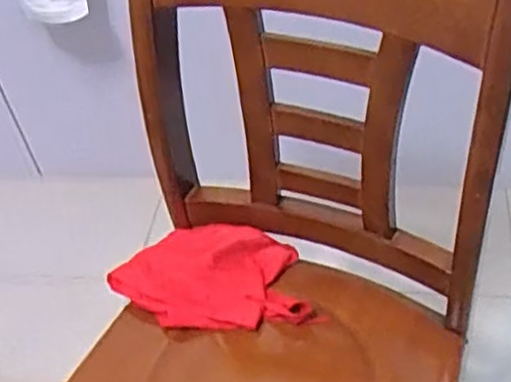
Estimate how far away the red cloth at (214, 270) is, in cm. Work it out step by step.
Edge pixels: (107, 276), (322, 320)
Real span ~ 28.1 cm
Span in pixels = sqrt((322 - 107)**2 + (320 - 276)**2) = 219 px
Focal length ~ 710 px
Distance from the camera = focal length * real span / span in pixels = 710 * 28.1 / 219 = 91.1 cm
